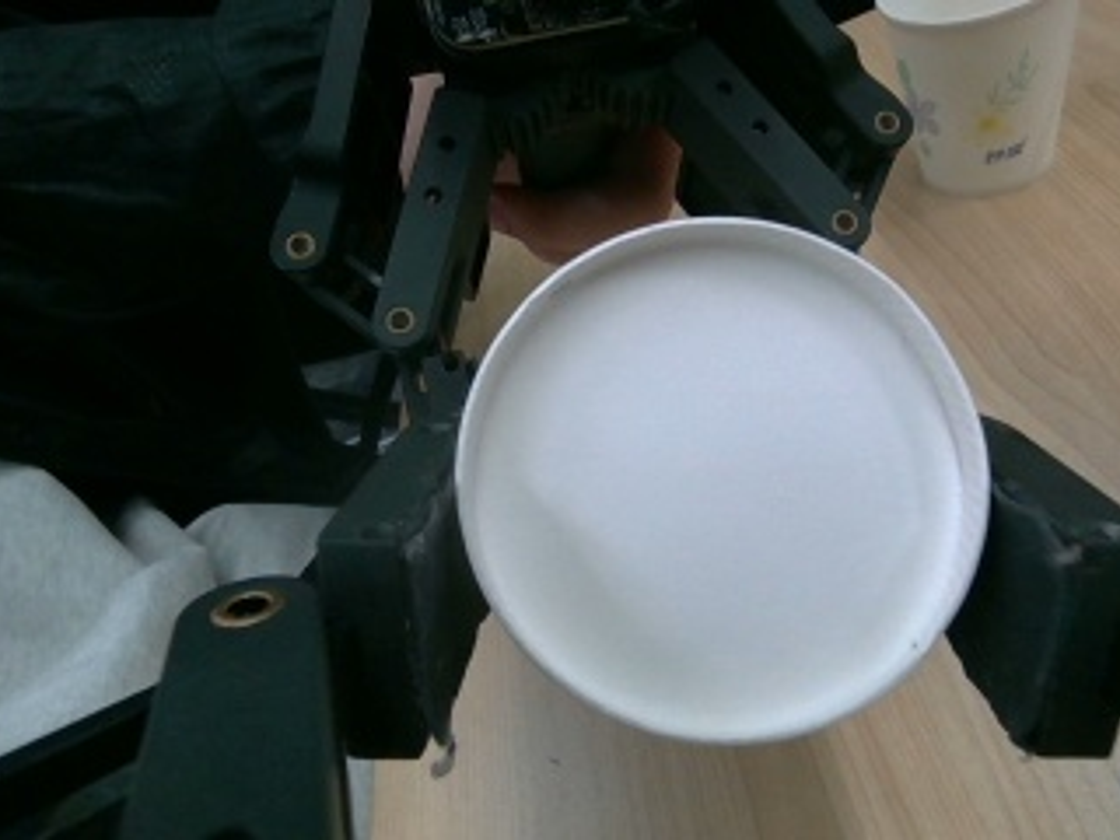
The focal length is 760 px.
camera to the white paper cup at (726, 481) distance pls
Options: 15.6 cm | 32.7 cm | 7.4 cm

7.4 cm

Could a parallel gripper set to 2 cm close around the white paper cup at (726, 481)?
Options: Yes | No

No

